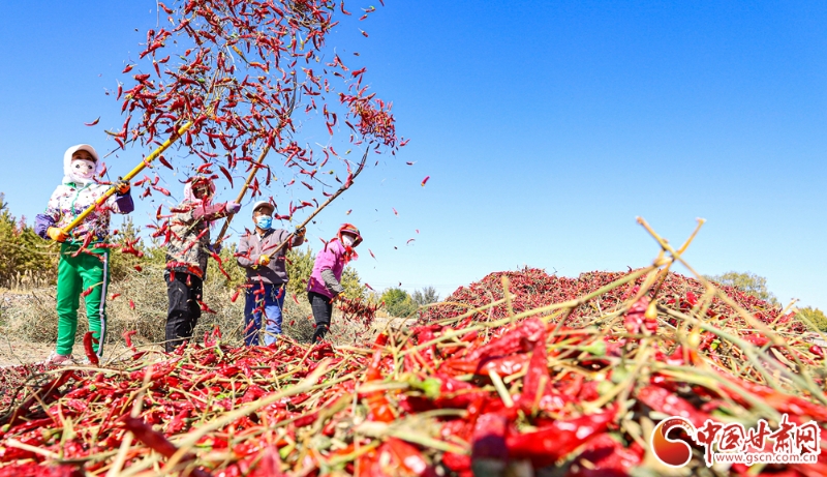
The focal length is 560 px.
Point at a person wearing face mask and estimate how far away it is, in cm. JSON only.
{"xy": [84, 237], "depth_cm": 410.0}
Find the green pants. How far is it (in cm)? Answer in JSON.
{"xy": [87, 286], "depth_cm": 433.7}
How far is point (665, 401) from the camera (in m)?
1.31
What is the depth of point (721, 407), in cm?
131.4
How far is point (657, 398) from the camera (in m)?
1.32
